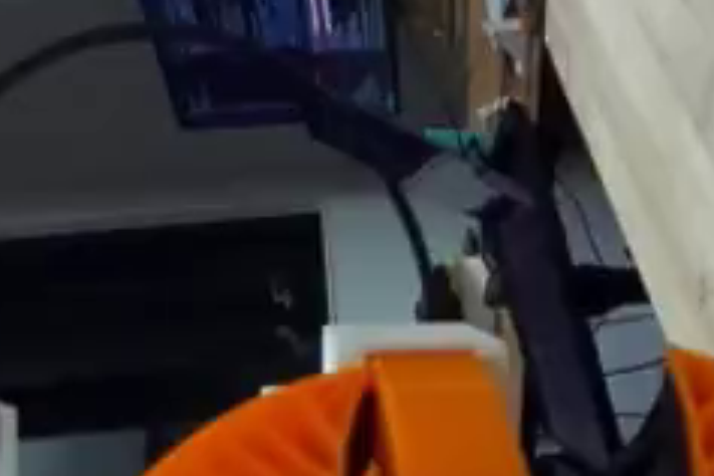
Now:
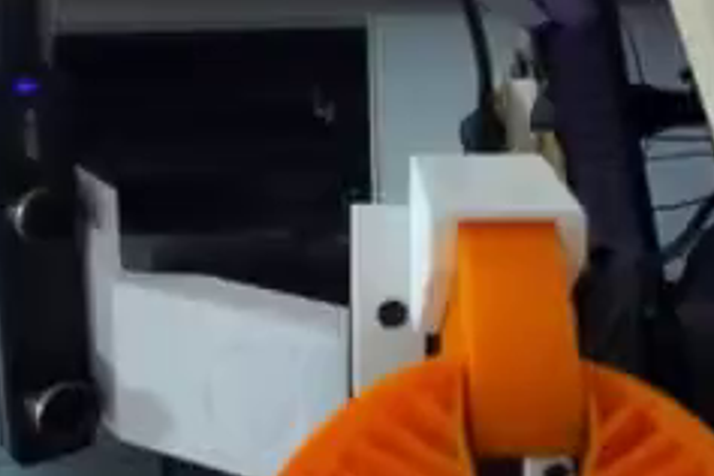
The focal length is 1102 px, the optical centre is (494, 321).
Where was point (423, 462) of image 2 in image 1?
on the gripper
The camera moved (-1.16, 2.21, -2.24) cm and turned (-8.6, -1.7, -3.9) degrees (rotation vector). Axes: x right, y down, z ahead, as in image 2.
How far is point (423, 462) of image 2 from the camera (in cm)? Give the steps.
Same point in image 1: it moves with the camera, so can't triangulate
Depth by eye ≈ 14.3 cm
